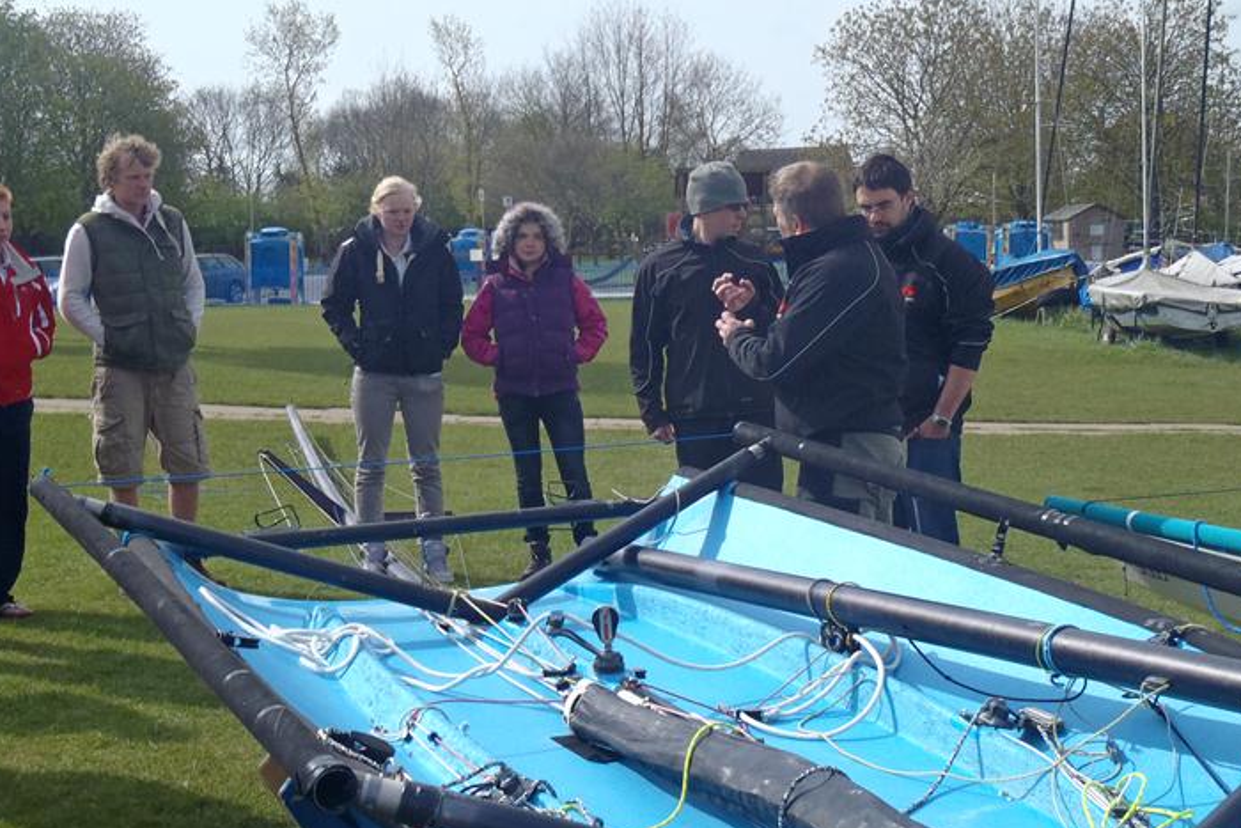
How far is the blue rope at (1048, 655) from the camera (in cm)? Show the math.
Edges: (1057, 624), (1053, 675)
Real size: about 11.1 cm
Size in the image = sqrt((1057 - 1053)^2 + (675 - 624)^2) = 51 px
Focal length: about 1470 px
Depth = focal length * real size / size in the image = 1470 * 11.1 / 51 = 319.9 cm
